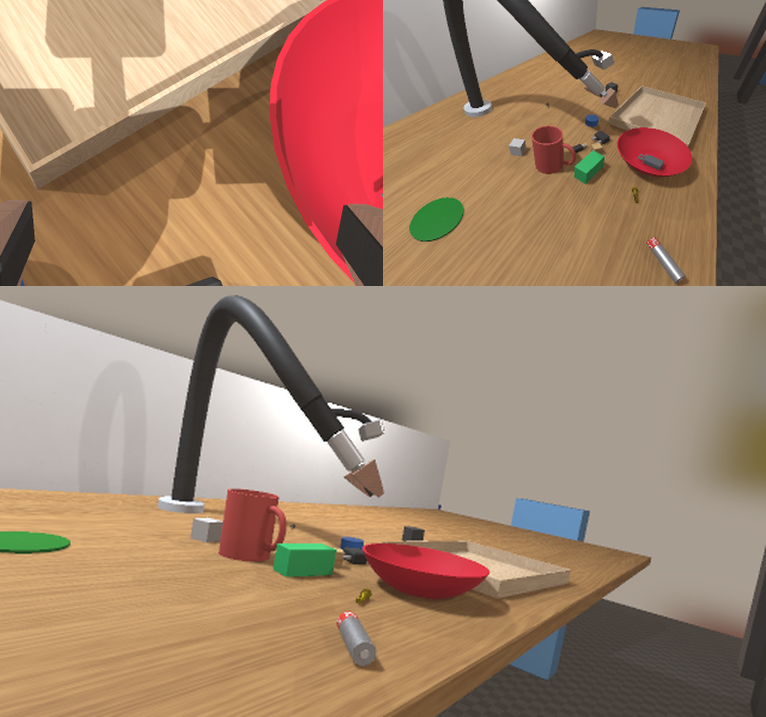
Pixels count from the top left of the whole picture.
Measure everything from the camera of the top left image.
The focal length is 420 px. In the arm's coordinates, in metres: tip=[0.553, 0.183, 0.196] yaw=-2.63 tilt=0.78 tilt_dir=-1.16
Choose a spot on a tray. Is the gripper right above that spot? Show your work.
Tray: pixel (112, 2)
Going straight down, the gripper lands at: (139, 269)
Error right in the image ~ -0.019 m
Error up in the image ~ 0.153 m
Image right, in the arm's axes = (cos(yaw), sin(yaw)) = (cos(-2.63), sin(-2.63)) = (-0.872, -0.490)
Image up, in the arm's axes = (-sin(yaw), cos(yaw)) = (0.490, -0.872)
Move = error right * image right + error up * image up = -0.019 * (-0.872, -0.490) + 0.153 * (0.490, -0.872) = (0.092, -0.124) m
New position = tip + move = (0.553, 0.183) + (0.092, -0.124) = (0.645, 0.059) m
Length of the move = sqrt(0.092**2 + (-0.124)**2) = 0.154 m
Lined up (within 0.02 m)? 0.154 >= 0.02, so no
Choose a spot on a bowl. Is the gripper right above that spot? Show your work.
Bowl: pixel (360, 102)
Going straight down, the gripper lands at: (139, 269)
Error right in the image ~ 0.127 m
Error up in the image ~ 0.094 m
Image right, in the arm's axes = (cos(yaw), sin(yaw)) = (cos(-2.63), sin(-2.63)) = (-0.872, -0.490)
Image up, in the arm's axes = (-sin(yaw), cos(yaw)) = (0.490, -0.872)
Move = error right * image right + error up * image up = 0.127 * (-0.872, -0.490) + 0.094 * (0.490, -0.872) = (-0.065, -0.144) m
New position = tip + move = (0.553, 0.183) + (-0.065, -0.144) = (0.488, 0.039) m
Length of the move = sqrt((-0.065)**2 + (-0.144)**2) = 0.158 m
Lined up (within 0.02 m)? 0.158 >= 0.02, so no
